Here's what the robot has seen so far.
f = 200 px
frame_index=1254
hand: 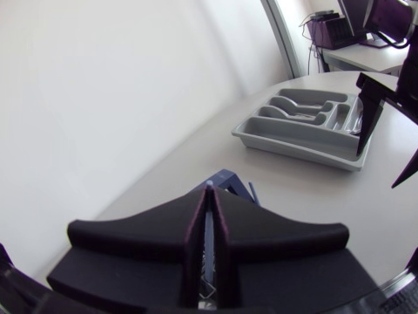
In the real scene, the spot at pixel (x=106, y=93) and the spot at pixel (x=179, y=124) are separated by 0.315 meters, point to point.
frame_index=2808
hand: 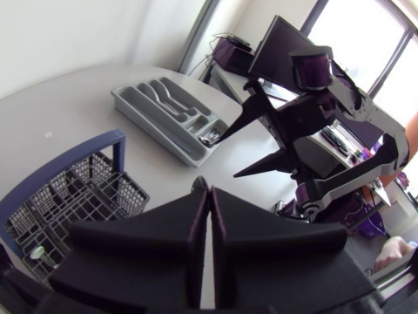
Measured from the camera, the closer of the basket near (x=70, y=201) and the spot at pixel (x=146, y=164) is the basket near (x=70, y=201).
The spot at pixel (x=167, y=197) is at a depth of 0.453 meters.
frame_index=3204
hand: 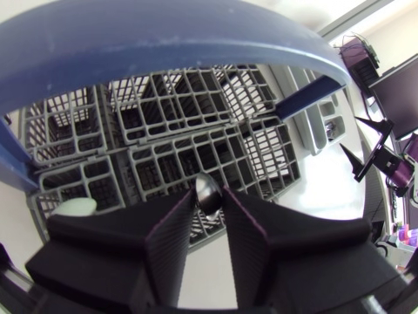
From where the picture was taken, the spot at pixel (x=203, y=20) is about 0.030 meters away.
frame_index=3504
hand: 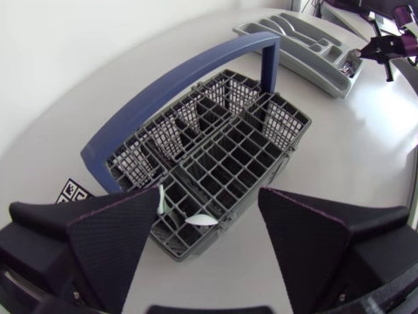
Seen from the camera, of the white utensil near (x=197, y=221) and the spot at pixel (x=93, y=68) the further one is the spot at pixel (x=93, y=68).
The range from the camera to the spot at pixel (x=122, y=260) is 0.065 meters.
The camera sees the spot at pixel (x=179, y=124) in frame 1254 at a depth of 0.772 meters.
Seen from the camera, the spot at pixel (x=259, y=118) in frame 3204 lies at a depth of 0.171 meters.
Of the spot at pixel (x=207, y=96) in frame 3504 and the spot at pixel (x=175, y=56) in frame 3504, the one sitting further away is the spot at pixel (x=175, y=56) in frame 3504.
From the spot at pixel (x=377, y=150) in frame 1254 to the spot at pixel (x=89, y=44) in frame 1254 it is 0.867 meters.
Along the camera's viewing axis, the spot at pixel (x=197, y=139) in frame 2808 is 0.590 meters out.
